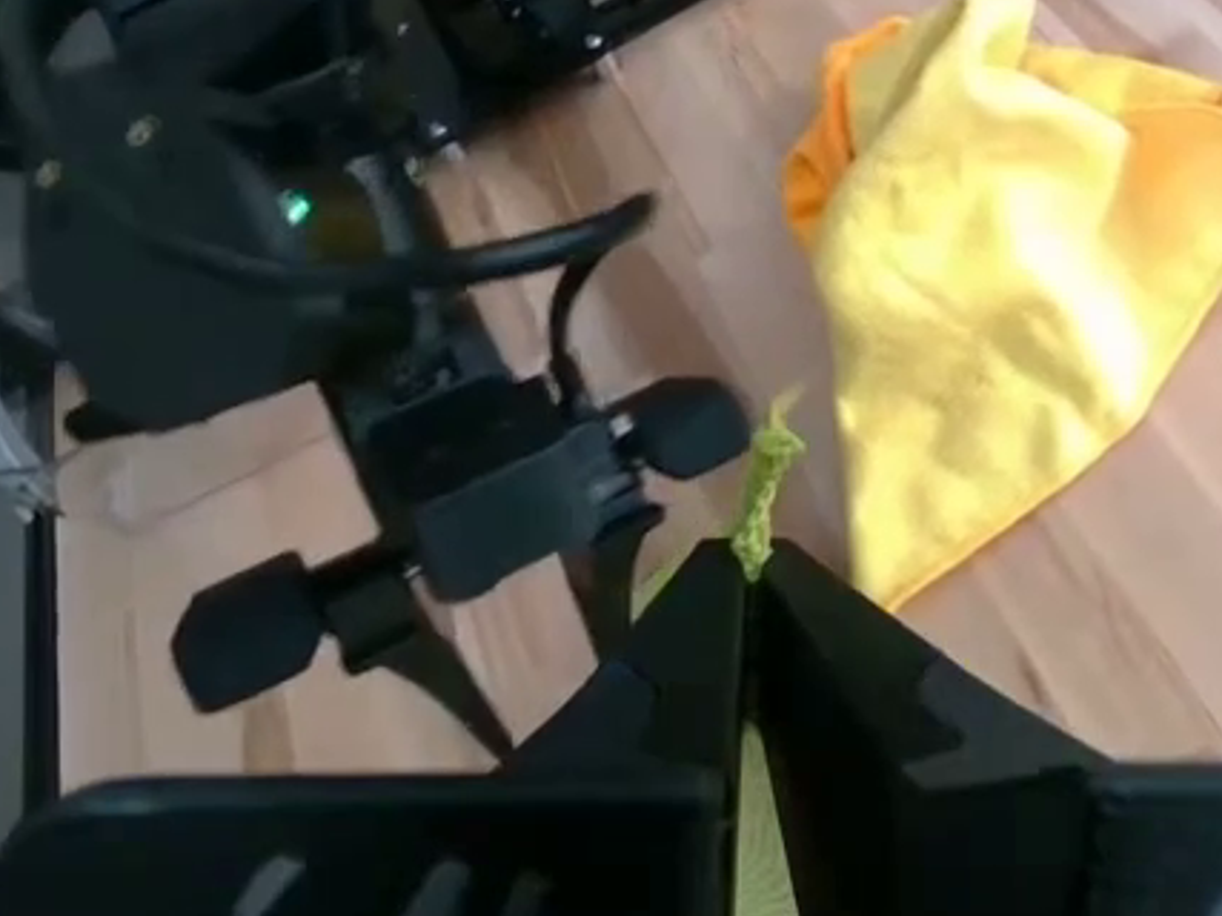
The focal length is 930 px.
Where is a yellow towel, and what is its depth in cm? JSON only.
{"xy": [1034, 190], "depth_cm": 35.6}
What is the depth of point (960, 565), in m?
0.367
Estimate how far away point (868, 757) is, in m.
0.063
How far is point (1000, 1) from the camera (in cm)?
33.5
